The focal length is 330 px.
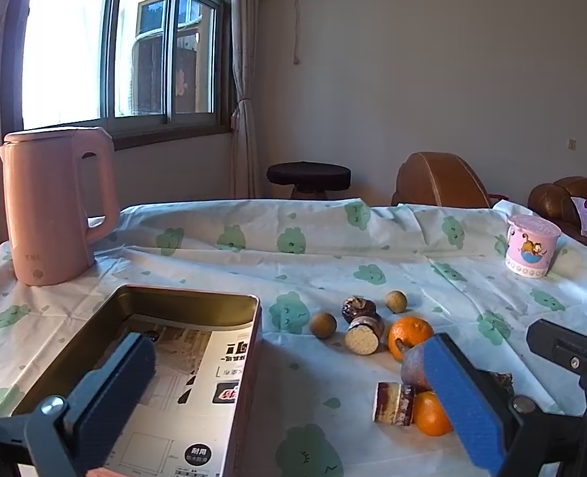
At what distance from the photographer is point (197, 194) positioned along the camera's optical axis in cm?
206.0

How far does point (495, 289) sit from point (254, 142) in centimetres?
227.3

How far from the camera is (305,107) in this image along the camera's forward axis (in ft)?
8.171

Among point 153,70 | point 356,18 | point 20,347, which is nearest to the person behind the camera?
point 20,347

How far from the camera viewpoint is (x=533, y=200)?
6.759 feet

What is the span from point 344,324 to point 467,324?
14.5 centimetres

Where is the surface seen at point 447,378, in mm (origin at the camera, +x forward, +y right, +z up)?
(90, 50, -45)

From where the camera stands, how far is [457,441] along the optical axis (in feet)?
0.604

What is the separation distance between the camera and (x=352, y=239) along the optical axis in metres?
0.505

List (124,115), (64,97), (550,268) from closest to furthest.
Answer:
(550,268)
(64,97)
(124,115)

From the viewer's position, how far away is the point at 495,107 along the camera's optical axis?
6.858 feet

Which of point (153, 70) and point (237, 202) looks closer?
point (237, 202)

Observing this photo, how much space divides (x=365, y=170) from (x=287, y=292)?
2.334 meters

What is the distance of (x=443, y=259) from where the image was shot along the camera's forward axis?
1.612ft

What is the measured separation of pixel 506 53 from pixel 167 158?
8.774ft

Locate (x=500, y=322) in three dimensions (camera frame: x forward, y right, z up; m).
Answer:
(0.323, 0.249, -0.099)

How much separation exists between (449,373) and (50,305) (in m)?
0.424

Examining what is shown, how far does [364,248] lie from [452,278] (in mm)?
145

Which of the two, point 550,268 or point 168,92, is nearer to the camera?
point 550,268

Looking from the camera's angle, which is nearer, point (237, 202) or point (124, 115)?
point (237, 202)

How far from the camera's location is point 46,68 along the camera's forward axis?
2.929 ft

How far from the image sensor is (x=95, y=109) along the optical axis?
1.235 meters

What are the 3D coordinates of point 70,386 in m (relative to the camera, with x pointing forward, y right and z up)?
(0.198, -0.182, -0.120)
